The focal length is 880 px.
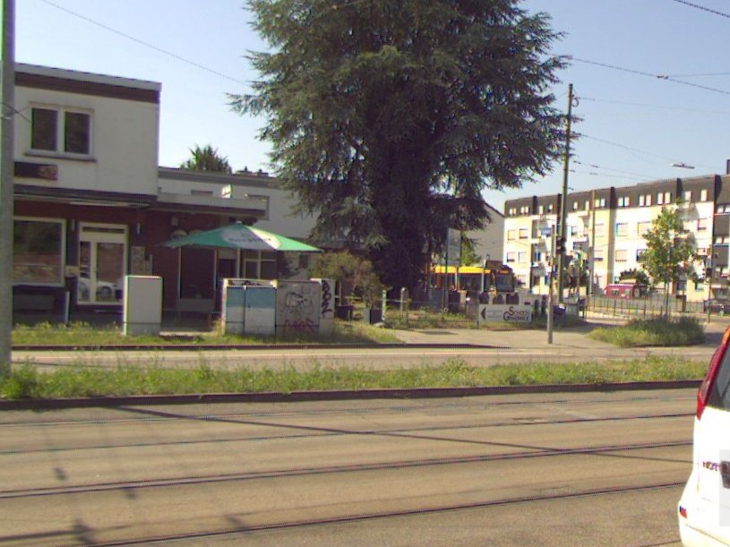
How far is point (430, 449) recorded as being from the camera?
7.86m

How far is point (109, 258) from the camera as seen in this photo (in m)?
34.0

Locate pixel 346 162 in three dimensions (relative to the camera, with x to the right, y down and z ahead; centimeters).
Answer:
(-75, -487, 4096)

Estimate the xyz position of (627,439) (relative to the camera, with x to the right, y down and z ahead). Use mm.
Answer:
(2622, 1584, 8504)

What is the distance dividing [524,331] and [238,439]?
19862 millimetres

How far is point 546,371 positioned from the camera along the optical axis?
42.8 ft

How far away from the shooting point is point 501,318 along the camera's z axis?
101 ft

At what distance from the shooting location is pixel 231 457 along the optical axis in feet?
24.4

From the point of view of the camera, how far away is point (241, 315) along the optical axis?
74.8 ft

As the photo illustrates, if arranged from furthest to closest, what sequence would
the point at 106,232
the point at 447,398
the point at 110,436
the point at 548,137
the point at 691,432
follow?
1. the point at 548,137
2. the point at 106,232
3. the point at 447,398
4. the point at 110,436
5. the point at 691,432

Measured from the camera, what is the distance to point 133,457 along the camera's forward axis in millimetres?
7436

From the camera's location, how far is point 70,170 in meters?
26.8

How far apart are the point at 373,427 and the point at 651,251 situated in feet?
229

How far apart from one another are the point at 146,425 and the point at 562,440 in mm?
4075

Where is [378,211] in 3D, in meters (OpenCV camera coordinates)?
(0.69, -2.60, 38.89)

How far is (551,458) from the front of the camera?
753cm

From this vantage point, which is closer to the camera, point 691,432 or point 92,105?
point 691,432

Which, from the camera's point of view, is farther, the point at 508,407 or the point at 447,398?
the point at 447,398

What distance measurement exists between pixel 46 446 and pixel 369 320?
1700cm

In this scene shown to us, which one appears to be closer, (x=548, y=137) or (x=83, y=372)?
(x=83, y=372)

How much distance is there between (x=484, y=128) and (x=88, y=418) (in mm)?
27727

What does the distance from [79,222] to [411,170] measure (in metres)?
13.3

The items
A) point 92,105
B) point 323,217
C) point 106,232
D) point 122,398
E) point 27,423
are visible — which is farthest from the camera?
point 323,217
